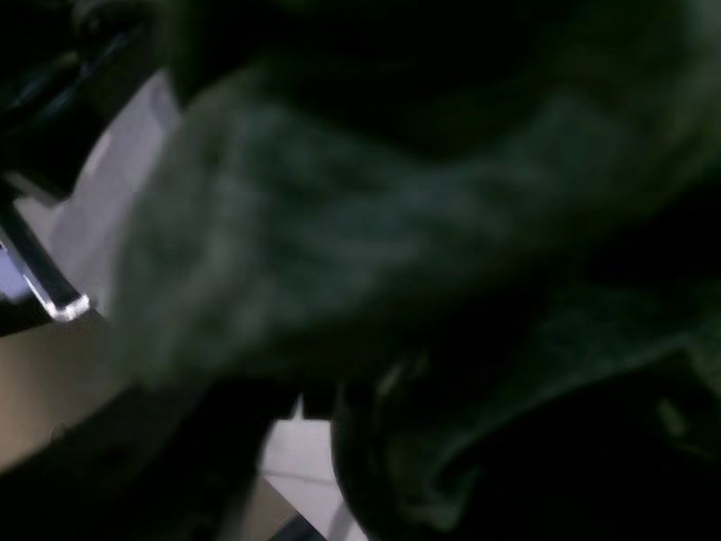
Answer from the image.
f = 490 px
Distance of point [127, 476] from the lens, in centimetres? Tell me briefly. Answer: Measured from the camera, point [127, 476] is 5.2 cm away.
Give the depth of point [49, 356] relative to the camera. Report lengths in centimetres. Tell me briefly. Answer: The distance between the lens and point [49, 356] is 175.4 cm.
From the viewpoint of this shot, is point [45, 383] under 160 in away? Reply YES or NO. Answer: YES
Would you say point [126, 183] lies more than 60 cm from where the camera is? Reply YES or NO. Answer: NO
